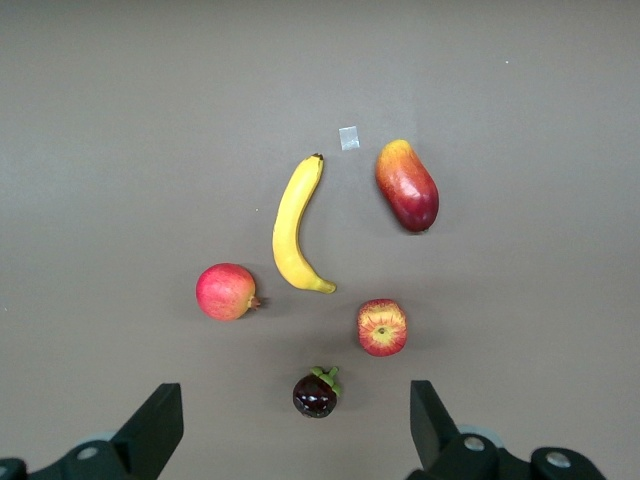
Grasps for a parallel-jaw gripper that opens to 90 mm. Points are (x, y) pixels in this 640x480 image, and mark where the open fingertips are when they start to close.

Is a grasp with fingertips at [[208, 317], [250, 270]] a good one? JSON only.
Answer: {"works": true}

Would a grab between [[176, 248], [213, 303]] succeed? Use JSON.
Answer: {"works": false, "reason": "finger_hits_object"}

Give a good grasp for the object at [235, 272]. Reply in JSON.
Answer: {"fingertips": [[208, 262], [246, 318]]}

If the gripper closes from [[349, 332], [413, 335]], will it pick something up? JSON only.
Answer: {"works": true}

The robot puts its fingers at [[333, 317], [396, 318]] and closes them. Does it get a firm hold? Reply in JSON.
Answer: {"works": false, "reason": "finger_hits_object"}

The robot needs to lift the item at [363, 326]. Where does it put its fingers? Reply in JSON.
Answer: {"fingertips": [[351, 327], [412, 324]]}

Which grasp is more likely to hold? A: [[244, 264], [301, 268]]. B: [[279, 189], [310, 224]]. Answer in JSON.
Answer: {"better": "B", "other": "finger_hits_object"}

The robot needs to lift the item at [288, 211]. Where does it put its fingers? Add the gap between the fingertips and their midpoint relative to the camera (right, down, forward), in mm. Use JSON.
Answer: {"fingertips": [[268, 230], [308, 227]], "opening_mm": 56, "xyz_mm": [-48, -21, 539]}

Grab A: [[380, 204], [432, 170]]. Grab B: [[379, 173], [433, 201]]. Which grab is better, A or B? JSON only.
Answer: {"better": "A", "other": "too_narrow"}

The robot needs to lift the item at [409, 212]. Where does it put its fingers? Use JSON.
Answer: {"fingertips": [[379, 203], [435, 170]]}

